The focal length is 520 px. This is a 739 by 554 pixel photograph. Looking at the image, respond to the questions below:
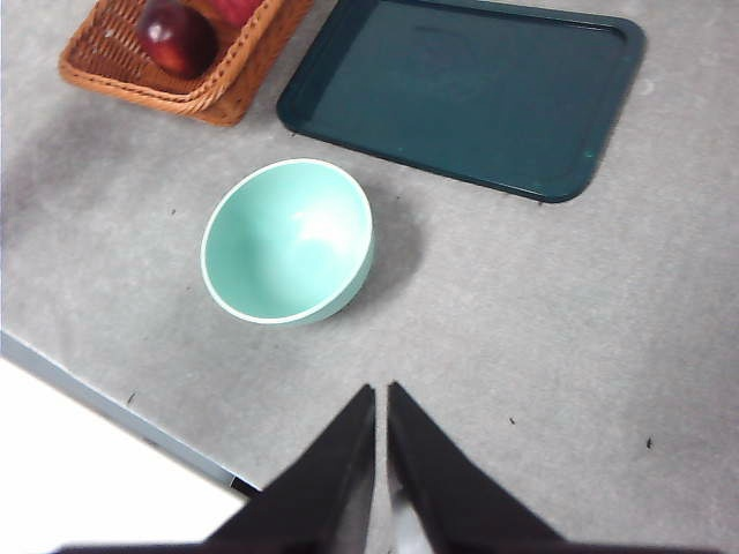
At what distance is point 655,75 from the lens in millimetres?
377

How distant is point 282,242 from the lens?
1.268 ft

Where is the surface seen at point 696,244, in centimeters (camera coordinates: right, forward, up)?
(19.7, 32.5, 1.9)

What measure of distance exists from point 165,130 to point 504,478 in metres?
0.415

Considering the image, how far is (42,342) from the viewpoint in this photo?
429 mm

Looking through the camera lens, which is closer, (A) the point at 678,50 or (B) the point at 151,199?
(A) the point at 678,50

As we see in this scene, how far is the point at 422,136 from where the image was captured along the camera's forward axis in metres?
0.406

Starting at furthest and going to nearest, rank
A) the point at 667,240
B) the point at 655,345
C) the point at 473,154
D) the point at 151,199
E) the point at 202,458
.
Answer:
the point at 151,199, the point at 473,154, the point at 202,458, the point at 667,240, the point at 655,345

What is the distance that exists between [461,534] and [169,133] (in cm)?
49.6

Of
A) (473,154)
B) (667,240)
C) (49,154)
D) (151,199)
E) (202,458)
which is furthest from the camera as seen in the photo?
(49,154)

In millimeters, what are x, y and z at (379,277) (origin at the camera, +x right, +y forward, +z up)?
(0, 374, -2)

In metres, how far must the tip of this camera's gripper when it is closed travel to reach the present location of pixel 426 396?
0.216

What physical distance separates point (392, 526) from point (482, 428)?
78mm

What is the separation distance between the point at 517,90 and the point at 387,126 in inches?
4.07

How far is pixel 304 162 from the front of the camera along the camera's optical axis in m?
0.354

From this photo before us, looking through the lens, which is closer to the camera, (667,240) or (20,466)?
(667,240)

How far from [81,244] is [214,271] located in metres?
0.205

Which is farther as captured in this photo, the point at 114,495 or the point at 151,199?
the point at 151,199

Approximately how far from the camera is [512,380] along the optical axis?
0.322 metres

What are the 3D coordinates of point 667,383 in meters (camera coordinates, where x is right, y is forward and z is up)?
(0.165, 0.299, -0.062)

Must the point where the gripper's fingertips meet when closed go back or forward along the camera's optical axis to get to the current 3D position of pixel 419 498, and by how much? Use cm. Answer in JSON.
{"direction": "back", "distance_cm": 4.6}

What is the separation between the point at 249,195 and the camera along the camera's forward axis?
35.9 cm

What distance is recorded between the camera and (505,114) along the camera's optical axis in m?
0.394

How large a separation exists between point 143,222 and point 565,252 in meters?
0.345

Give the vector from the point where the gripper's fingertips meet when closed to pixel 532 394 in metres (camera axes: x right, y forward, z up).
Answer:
(0.092, 0.192, -0.042)

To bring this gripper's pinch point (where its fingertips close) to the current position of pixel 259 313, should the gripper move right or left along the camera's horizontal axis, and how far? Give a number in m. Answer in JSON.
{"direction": "left", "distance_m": 0.077}

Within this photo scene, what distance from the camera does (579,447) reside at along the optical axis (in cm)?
29.8
